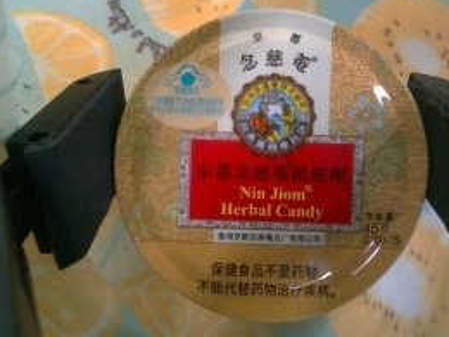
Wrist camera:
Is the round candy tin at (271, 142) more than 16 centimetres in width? no
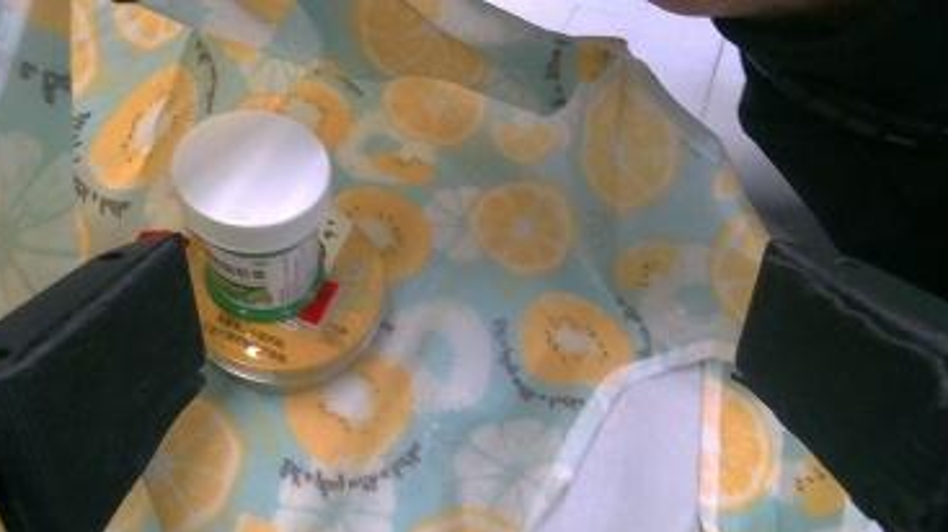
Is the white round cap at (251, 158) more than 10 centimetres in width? no
